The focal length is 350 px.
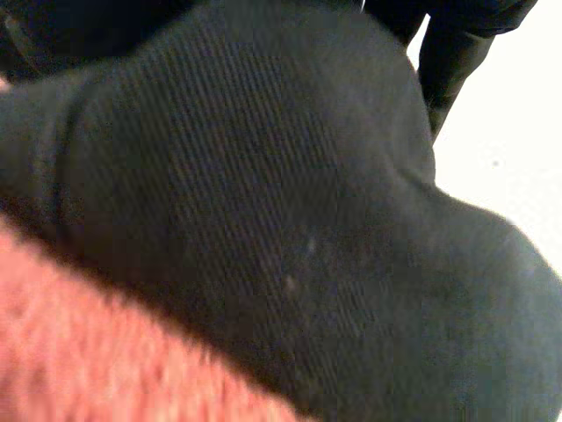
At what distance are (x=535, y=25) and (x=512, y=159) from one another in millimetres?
212

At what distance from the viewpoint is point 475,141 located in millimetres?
477

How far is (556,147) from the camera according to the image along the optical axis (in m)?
0.462

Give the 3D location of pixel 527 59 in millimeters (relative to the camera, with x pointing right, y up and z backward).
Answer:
(358, 214, -492)

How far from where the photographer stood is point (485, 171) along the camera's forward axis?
0.466m

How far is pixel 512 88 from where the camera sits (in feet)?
1.595

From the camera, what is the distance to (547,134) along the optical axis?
467 millimetres

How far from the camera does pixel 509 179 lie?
18.11 inches

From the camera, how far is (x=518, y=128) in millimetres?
473

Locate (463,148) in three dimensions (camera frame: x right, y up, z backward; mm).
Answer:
(257, 83, -477)

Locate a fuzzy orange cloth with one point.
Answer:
[88,351]

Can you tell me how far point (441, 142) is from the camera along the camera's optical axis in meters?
0.482
